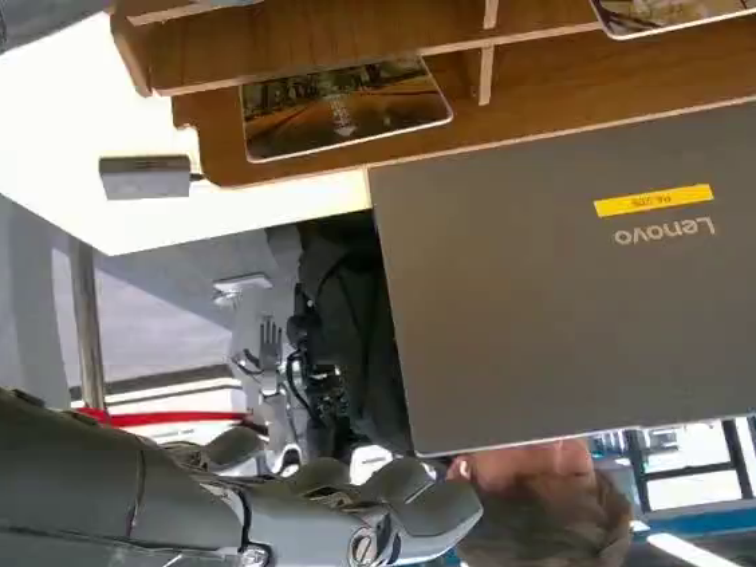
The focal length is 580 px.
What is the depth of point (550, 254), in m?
0.365
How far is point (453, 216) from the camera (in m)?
0.385
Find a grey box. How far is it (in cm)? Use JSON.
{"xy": [144, 174], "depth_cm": 44.0}
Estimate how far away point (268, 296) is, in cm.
373.1
